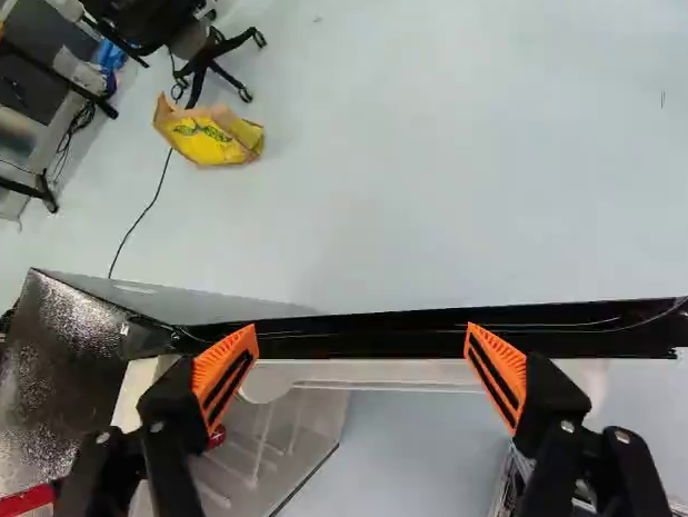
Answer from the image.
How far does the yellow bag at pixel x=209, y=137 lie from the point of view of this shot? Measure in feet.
I'd estimate 4.5 ft.
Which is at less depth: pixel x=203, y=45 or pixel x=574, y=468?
Pixel x=574, y=468.
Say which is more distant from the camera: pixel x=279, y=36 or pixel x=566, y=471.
Pixel x=279, y=36 is farther.
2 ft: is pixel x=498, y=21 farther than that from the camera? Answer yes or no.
yes
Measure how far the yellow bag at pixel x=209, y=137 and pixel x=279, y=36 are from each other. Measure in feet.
That's roughly 2.7 ft.
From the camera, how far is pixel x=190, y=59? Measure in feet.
The depth is 4.9 ft.
